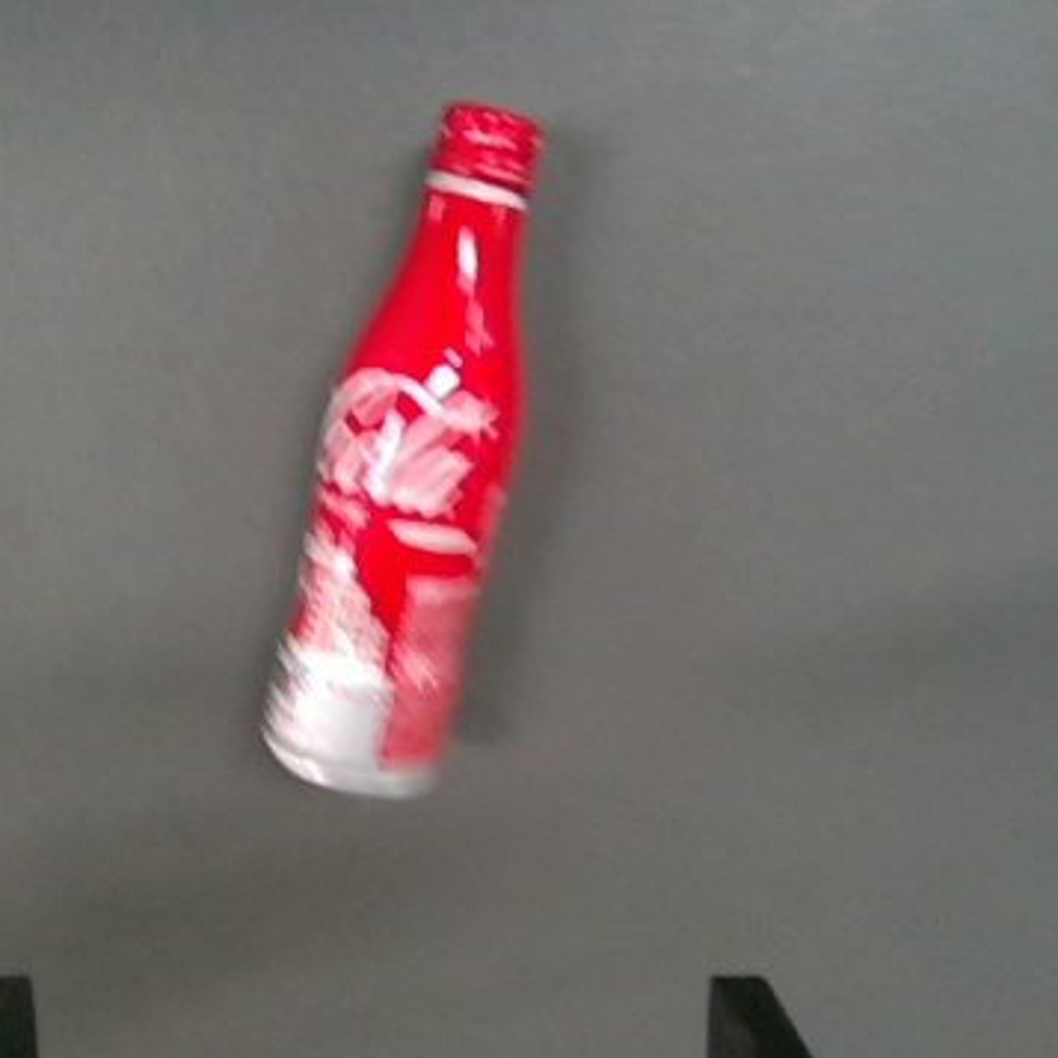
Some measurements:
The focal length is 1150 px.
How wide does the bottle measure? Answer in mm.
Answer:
50 mm
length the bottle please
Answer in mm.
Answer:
186 mm
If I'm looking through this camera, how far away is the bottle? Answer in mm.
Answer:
294 mm
